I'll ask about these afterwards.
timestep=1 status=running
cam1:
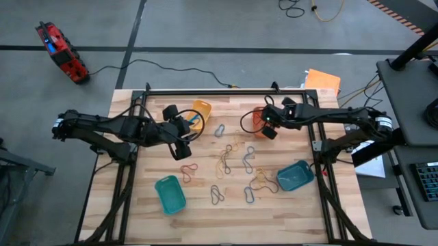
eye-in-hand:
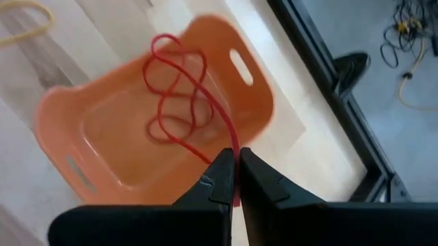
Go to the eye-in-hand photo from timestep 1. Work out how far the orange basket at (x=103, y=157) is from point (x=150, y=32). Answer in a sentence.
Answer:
Between the orange basket at (x=103, y=157) and point (x=150, y=32), the distance is 12.1 centimetres.
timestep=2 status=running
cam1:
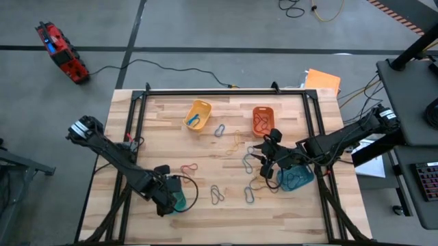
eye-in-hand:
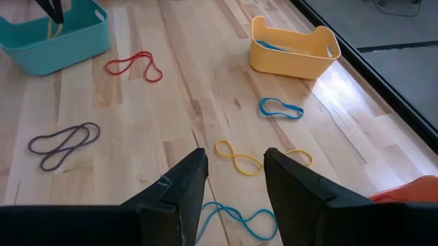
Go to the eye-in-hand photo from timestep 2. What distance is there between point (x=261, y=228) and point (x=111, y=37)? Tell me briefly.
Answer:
Straight-line distance, point (x=261, y=228) to point (x=111, y=37): 41.7 centimetres.
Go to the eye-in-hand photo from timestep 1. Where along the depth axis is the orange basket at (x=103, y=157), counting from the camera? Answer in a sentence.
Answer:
The depth of the orange basket at (x=103, y=157) is 18.4 centimetres.
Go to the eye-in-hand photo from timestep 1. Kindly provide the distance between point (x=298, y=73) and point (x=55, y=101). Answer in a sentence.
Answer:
The direct distance between point (x=298, y=73) and point (x=55, y=101) works out to 25.0 centimetres.
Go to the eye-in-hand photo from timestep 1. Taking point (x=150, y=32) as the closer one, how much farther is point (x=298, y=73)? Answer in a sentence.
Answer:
The additional distance from the camera to point (x=298, y=73), beyond point (x=150, y=32), is 6.7 centimetres.
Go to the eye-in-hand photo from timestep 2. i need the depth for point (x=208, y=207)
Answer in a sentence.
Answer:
The distance from the camera to point (x=208, y=207) is 26.1 centimetres.
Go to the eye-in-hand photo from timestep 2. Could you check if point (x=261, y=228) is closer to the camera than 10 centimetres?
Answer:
Nope.
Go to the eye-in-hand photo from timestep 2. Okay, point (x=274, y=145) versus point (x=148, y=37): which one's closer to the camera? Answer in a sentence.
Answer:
For point (x=274, y=145) versus point (x=148, y=37), closer to the camera is point (x=274, y=145).
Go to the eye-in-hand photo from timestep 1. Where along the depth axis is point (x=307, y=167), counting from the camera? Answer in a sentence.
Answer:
Looking through the camera, point (x=307, y=167) is about 27.2 centimetres away.
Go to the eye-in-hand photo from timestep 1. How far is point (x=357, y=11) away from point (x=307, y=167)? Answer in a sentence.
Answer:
The segment joining point (x=357, y=11) and point (x=307, y=167) has a length of 195.2 centimetres.
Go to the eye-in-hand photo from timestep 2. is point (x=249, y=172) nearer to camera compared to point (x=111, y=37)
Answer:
Yep.
